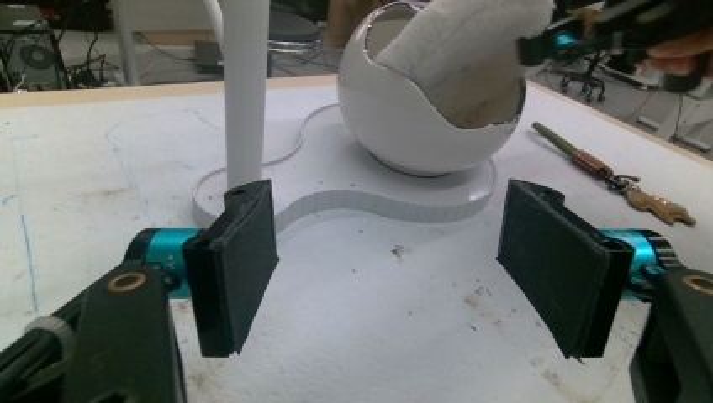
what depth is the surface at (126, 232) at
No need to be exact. 20 centimetres
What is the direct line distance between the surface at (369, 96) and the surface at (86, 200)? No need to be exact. 18 centimetres
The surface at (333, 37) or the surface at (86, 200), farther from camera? The surface at (333, 37)
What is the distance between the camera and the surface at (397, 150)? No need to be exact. 25 centimetres
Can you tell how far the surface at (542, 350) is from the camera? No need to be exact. 19 centimetres
